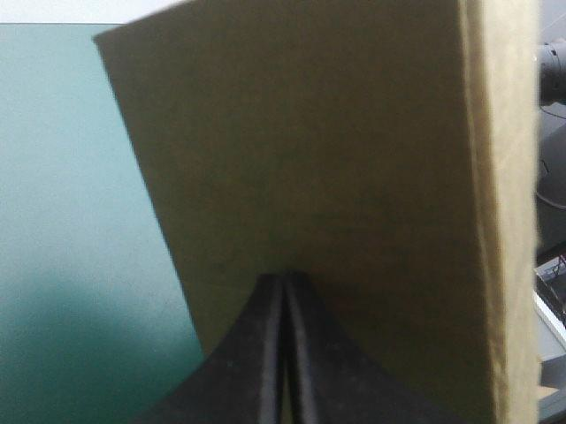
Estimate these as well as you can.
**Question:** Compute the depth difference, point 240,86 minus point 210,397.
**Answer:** The gap is 43 mm.

